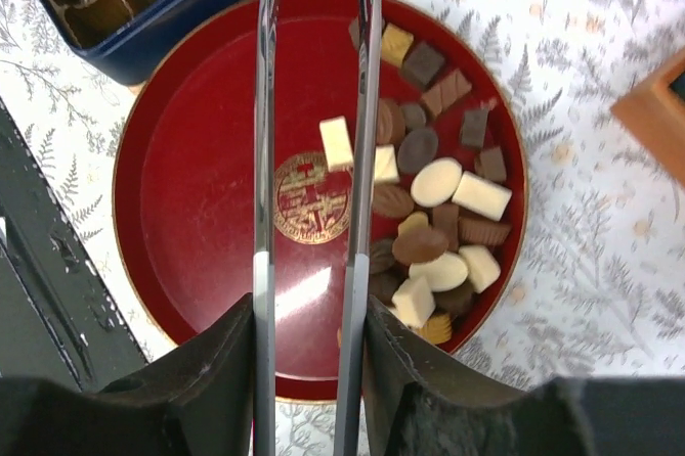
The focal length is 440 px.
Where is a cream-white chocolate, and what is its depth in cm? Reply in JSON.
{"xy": [481, 196], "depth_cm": 31.1}
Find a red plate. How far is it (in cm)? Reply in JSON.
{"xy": [182, 199], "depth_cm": 35.4}
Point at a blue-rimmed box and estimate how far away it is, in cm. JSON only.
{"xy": [128, 53], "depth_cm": 31.6}
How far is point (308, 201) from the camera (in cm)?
34.1
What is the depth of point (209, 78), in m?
0.35
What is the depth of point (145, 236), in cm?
35.6
